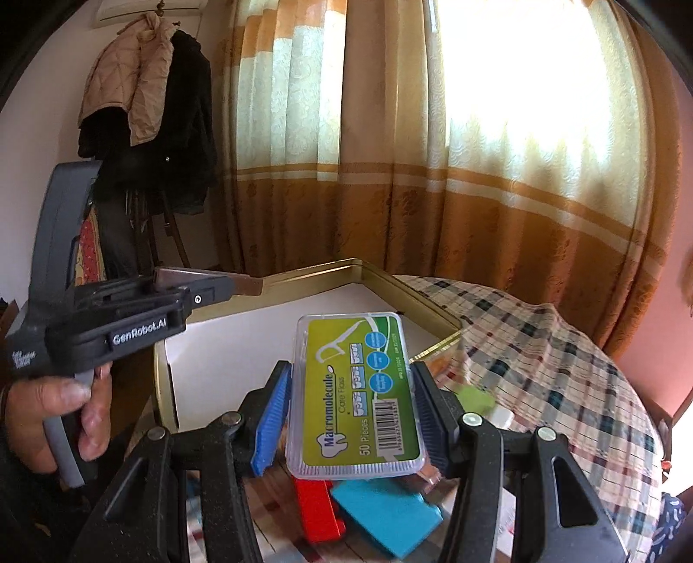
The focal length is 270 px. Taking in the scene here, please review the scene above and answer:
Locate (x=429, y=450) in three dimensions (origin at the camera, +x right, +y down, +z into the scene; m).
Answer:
(0.028, 0.053, 0.079)

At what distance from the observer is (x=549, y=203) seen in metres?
0.467

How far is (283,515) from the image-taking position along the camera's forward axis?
0.136 meters

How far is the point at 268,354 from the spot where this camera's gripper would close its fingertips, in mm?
166

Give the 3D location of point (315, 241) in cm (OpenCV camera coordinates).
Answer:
(-13.9, -22.8, 105.2)

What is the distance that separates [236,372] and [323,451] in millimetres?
189

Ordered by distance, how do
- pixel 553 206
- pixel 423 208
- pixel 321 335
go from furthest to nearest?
1. pixel 423 208
2. pixel 553 206
3. pixel 321 335

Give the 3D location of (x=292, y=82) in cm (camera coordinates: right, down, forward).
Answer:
(-23.2, -88.0, 79.9)

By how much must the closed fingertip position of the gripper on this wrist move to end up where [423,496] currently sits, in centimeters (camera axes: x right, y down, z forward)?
(4.6, 9.0, 0.2)

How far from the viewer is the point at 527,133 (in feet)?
1.403

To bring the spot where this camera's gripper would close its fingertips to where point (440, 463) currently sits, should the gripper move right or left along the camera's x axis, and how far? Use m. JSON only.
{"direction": "right", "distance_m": 0.028}

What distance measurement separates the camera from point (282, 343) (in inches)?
11.30

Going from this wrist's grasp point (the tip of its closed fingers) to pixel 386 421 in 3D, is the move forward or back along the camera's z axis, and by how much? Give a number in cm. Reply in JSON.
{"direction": "back", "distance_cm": 3.7}

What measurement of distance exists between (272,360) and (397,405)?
194mm

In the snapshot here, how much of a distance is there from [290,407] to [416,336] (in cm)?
22.9

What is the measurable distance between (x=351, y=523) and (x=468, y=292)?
37.3 cm

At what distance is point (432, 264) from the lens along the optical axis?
741 millimetres

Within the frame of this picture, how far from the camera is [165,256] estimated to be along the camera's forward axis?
126.6cm

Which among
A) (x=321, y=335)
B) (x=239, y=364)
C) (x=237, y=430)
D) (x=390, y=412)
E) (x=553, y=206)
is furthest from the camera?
(x=553, y=206)

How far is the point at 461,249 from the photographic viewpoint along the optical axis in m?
0.674

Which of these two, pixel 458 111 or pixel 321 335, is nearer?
pixel 321 335

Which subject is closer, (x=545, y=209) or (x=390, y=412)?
(x=390, y=412)

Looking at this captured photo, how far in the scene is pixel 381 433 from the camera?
89 mm

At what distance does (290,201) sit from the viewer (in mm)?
1044

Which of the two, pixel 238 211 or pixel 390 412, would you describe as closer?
pixel 390 412

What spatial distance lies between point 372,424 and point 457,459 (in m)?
0.037

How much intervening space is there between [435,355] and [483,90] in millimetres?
663
